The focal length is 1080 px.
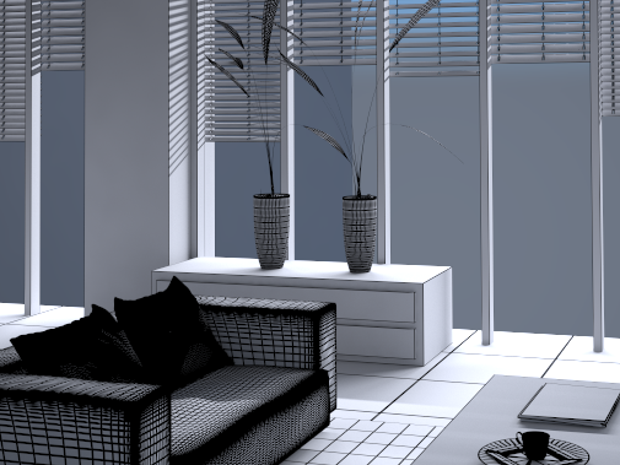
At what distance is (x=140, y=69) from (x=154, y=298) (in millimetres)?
2566

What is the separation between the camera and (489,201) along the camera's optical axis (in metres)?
6.37

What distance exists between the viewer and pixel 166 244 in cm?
693

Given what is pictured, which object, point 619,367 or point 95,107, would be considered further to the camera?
point 95,107

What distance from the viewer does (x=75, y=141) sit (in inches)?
555

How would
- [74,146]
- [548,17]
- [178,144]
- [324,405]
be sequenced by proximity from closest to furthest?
[324,405]
[548,17]
[178,144]
[74,146]

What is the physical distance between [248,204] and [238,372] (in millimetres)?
12486

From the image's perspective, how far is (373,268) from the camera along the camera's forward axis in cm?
652

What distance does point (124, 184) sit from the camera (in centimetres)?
700

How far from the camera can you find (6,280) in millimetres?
13404

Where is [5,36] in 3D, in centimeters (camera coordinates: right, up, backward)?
(-212, 138, -774)

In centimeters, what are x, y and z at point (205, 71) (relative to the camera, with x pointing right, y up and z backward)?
(-68, 105, -711)

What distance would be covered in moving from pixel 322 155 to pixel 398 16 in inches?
487

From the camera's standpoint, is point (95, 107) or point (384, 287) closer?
point (384, 287)

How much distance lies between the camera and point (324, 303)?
496 centimetres

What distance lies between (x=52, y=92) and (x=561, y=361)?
925cm

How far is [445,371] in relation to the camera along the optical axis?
5.91 metres

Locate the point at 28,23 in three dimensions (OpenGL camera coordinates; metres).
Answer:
(-1.91, 1.43, -7.51)

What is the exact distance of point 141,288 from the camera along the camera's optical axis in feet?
23.1

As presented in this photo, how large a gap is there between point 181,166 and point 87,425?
3.58 meters

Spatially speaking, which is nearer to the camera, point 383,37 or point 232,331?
point 232,331

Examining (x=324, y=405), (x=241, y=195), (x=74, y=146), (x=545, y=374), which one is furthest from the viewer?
(x=241, y=195)

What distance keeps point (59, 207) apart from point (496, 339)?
336 inches
